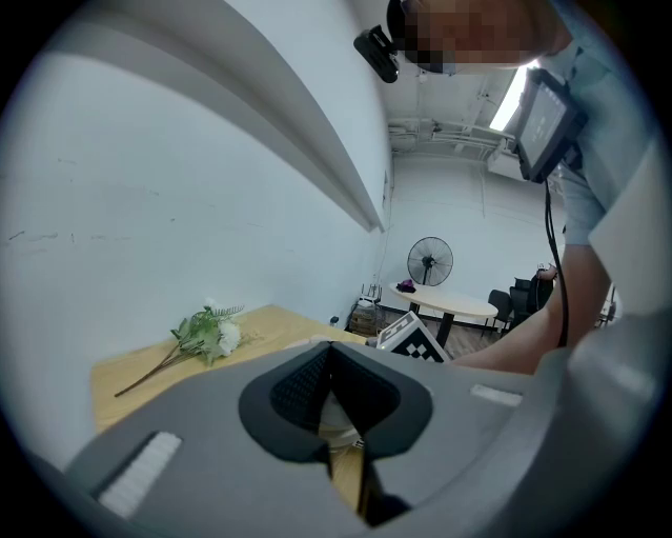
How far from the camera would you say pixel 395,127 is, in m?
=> 1.968 meters
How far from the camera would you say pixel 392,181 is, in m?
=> 2.748 meters
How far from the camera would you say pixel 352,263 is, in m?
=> 1.683 meters
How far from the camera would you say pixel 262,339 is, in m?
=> 0.383 meters
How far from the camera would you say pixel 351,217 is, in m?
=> 1.422 meters
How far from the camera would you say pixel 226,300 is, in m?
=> 0.422 meters
